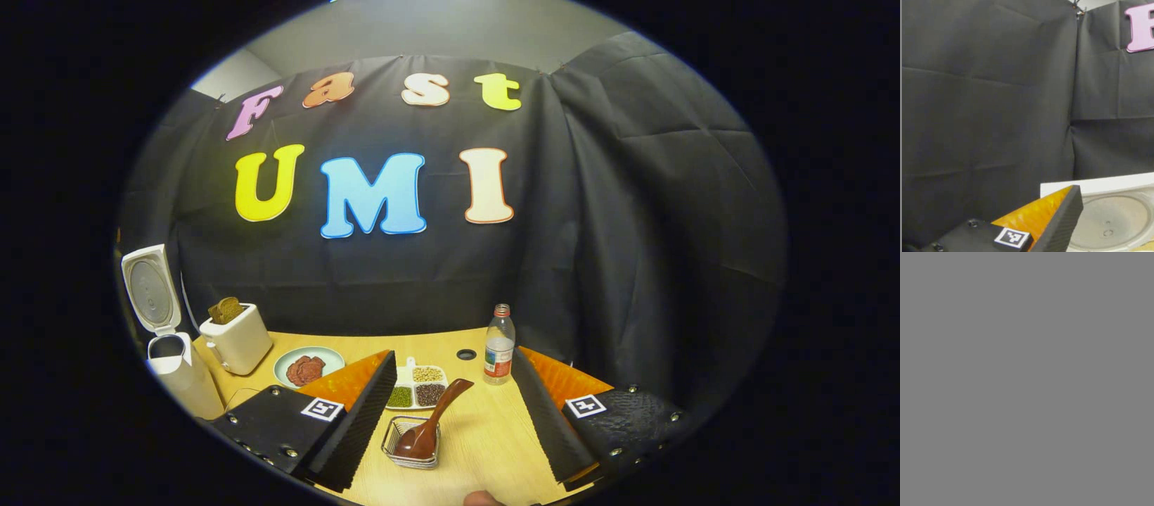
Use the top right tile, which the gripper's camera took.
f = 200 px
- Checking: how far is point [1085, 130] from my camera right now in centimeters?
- 102.9 centimetres
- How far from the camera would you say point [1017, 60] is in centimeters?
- 93.6 centimetres
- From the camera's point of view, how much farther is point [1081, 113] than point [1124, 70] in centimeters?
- 21.0 centimetres
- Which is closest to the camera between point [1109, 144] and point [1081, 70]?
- point [1109, 144]
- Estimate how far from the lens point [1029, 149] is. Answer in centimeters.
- 96.4 centimetres
